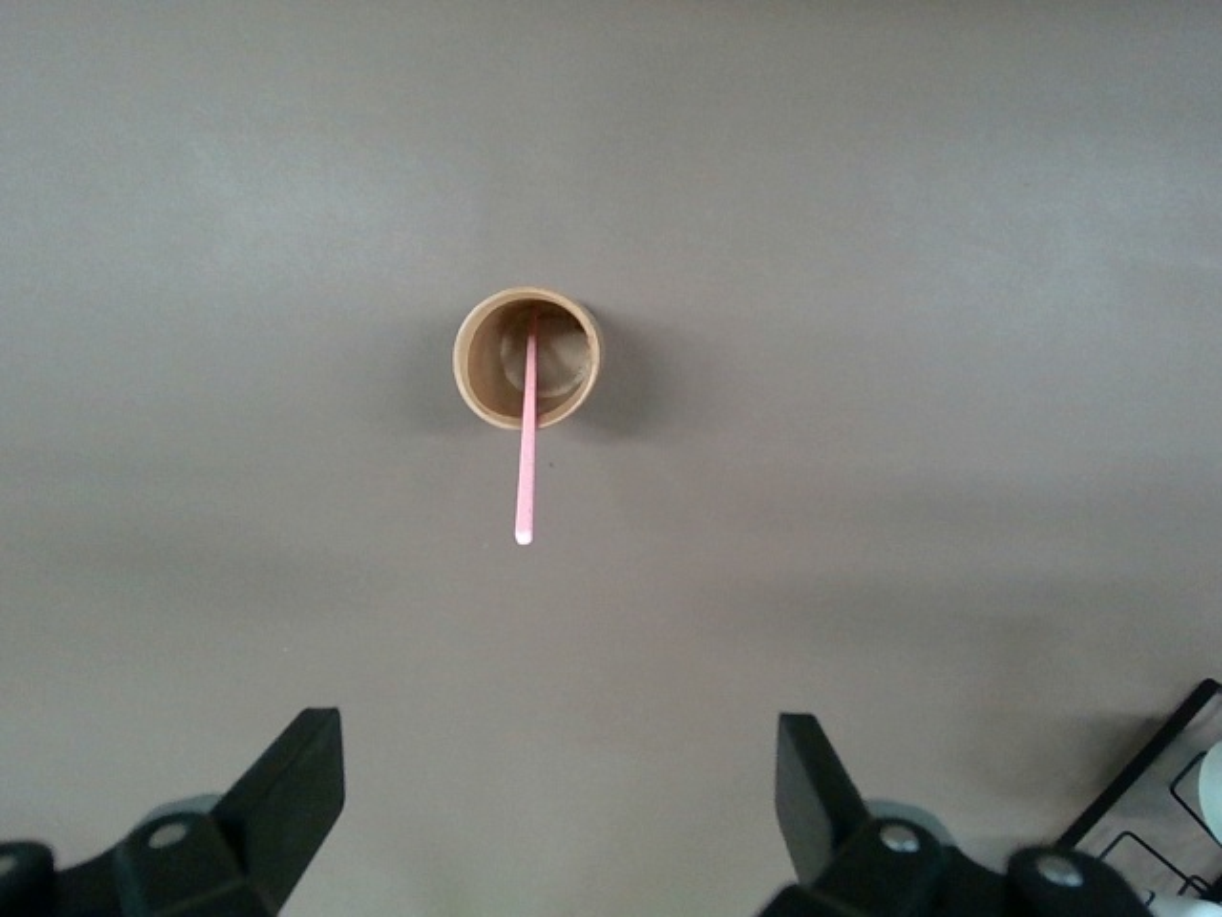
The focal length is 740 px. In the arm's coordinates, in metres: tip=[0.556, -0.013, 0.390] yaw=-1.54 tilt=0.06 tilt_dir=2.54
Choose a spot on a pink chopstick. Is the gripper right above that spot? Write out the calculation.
Pink chopstick: at (524, 530)
Spot straight below the gripper: (614, 456)
Error right in the image: about -0.037 m
Error up in the image: about -0.003 m
Image right, in the arm's axes = (cos(yaw), sin(yaw)) = (cos(-1.54), sin(-1.54)) = (0.031, -1.000)
Image up, in the arm's axes = (-sin(yaw), cos(yaw)) = (1.000, 0.031)
Move = error right * image right + error up * image up = -0.037 * (0.031, -1.000) + (-0.003) * (1.000, 0.031) = (-0.004, 0.037) m
Goal = tip + move = (0.556, -0.013) + (-0.004, 0.037) = (0.552, 0.024) m
Length of the move = sqrt((-0.004)^2 + 0.037^2) = 0.037 m
Lined up (within 0.02 m)? 0.037 >= 0.02, so no
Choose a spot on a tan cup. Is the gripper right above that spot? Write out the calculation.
Tan cup: at (482, 339)
Spot straight below the gripper: (614, 456)
Error right in the image: about -0.076 m
Error up in the image: about 0.086 m
Image right, in the arm's axes = (cos(yaw), sin(yaw)) = (cos(-1.54), sin(-1.54)) = (0.031, -1.000)
Image up, in the arm's axes = (-sin(yaw), cos(yaw)) = (1.000, 0.031)
Move = error right * image right + error up * image up = -0.076 * (0.031, -1.000) + 0.086 * (1.000, 0.031) = (0.084, 0.079) m
Goal = tip + move = (0.556, -0.013) + (0.084, 0.079) = (0.640, 0.066) m
Length of the move = sqrt(0.084^2 + 0.079^2) = 0.115 m
Lined up (within 0.02 m)? 0.115 >= 0.02, so no
